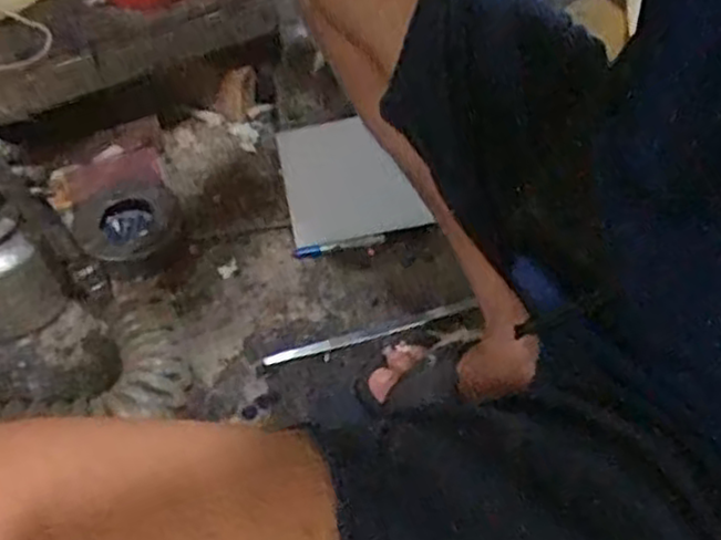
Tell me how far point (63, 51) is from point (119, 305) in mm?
244

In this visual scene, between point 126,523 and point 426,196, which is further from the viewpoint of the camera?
point 426,196

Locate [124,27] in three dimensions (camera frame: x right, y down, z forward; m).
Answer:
(-0.226, -0.232, 0.769)

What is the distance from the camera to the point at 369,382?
2.290 feet

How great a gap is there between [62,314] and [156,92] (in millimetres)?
254

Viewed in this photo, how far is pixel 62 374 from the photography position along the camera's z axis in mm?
740

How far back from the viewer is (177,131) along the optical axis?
37.00 inches

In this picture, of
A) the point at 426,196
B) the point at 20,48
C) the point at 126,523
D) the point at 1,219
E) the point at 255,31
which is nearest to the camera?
the point at 126,523

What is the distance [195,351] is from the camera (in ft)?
2.428

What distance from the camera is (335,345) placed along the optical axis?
2.430 feet

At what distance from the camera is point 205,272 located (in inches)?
31.58

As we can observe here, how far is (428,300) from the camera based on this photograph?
2.524 ft

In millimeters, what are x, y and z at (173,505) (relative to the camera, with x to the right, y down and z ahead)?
(-60, 76, 258)

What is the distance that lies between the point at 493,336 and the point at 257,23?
0.454 meters

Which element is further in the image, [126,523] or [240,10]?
[240,10]

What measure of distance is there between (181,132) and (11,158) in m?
0.346

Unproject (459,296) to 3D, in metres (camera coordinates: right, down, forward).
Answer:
(0.095, 0.025, 0.766)

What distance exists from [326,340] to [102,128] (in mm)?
346

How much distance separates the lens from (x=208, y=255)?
2.681ft

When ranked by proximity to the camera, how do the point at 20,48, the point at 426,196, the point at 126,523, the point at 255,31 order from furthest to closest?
the point at 255,31
the point at 20,48
the point at 426,196
the point at 126,523

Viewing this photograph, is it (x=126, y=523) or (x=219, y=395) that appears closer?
(x=126, y=523)

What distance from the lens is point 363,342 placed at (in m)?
0.740

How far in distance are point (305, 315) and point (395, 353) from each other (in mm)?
106
